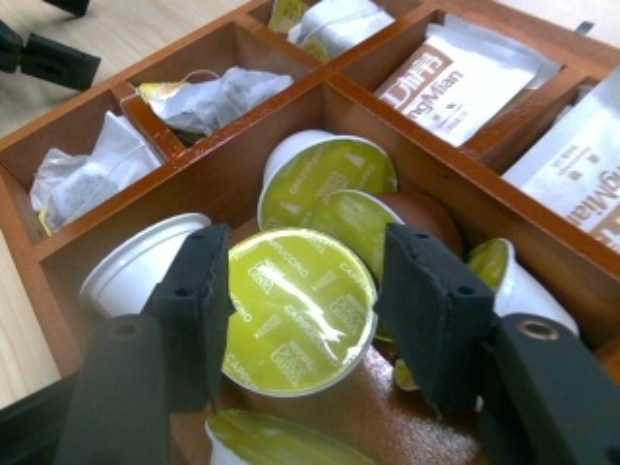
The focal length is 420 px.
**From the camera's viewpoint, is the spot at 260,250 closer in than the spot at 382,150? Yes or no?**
Yes

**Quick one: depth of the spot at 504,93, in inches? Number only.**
6.3

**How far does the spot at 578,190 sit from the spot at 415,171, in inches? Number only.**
1.9

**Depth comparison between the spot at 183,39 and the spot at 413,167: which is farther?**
spot at 183,39

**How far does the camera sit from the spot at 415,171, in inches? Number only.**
5.9

